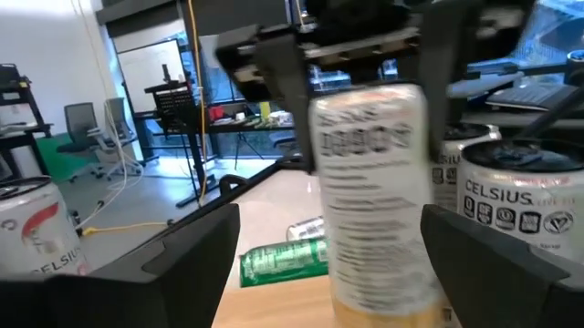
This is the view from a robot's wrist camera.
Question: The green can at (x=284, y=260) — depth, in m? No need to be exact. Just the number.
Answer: 0.3

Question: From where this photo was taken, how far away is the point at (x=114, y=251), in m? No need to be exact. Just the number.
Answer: 2.2

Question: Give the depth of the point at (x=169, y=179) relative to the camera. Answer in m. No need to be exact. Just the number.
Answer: 3.8

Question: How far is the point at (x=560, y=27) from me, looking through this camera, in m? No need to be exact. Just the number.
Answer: 2.6

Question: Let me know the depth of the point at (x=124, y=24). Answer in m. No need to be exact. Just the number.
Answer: 3.7

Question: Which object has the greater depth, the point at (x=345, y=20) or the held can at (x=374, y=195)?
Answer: point at (x=345, y=20)

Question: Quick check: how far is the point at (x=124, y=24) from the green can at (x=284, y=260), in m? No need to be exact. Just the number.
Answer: 4.5

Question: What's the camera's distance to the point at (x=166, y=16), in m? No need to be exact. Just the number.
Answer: 3.6

